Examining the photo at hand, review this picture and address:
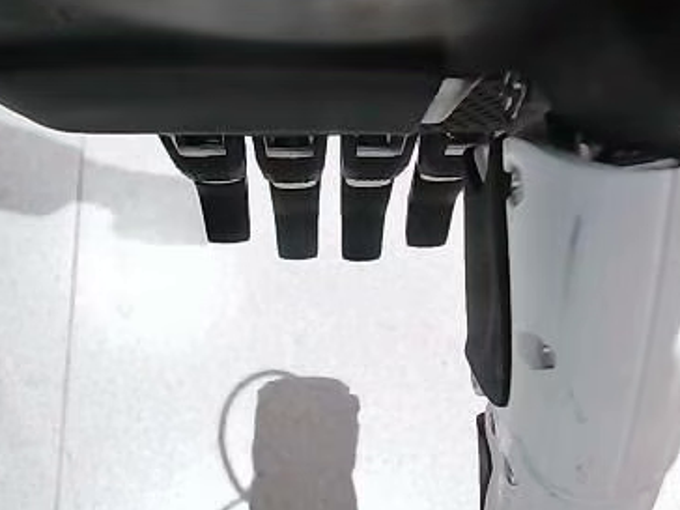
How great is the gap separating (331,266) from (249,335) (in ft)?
0.353

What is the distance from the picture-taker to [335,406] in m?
0.530

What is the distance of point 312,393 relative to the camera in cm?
53.5

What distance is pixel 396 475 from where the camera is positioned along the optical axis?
0.504m

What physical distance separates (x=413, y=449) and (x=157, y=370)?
0.778 feet

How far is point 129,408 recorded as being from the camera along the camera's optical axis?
1.698 ft

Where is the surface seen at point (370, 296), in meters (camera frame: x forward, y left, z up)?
(0.586, -0.030, -0.041)

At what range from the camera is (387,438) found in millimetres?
519

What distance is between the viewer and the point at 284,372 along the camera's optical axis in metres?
0.542

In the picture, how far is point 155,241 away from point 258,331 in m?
0.141

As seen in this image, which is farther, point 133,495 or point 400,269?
point 400,269

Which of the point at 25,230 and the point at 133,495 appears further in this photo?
the point at 25,230

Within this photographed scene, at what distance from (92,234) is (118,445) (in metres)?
0.214

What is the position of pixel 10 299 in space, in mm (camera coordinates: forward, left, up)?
(560, 306, -42)

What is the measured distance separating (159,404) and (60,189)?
256 mm

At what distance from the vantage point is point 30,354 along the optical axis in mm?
536

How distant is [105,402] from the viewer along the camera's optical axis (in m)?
0.519

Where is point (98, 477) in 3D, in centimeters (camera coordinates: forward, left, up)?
(48.8, 19.9, -18.4)

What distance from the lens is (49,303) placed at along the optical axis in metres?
0.562
